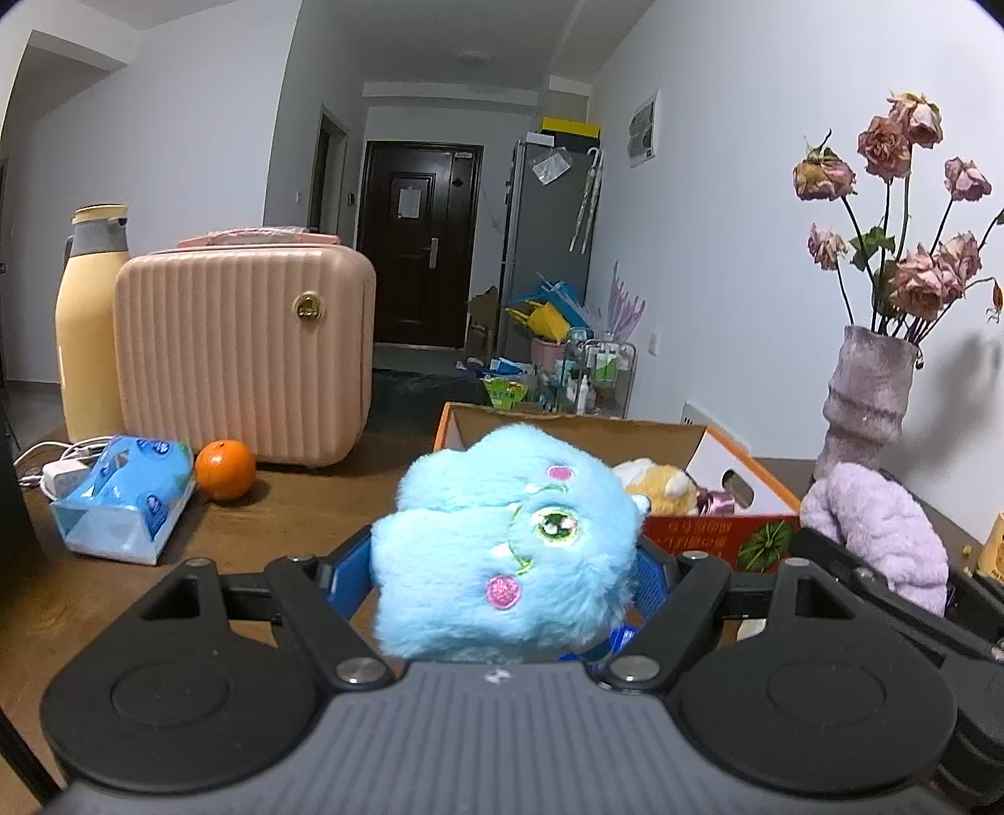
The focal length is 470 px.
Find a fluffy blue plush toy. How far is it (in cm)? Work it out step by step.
Pixel: (502, 540)
Endpoints: (372, 541), (636, 545)
Size in pixels = √((636 − 372)² + (545 − 541)²) = 264 px
Actual size ≈ 7.2 cm
Distance = focal length × actual size ÷ size in pixels = 470 × 7.2 ÷ 264 = 12.8 cm
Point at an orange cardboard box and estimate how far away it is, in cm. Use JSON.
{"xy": [722, 533], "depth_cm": 34.2}
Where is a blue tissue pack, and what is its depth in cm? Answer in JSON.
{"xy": [126, 502], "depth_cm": 27.4}
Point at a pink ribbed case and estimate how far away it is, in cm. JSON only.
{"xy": [245, 352], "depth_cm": 42.2}
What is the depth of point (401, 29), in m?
2.50
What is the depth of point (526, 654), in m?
0.11
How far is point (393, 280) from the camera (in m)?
4.58
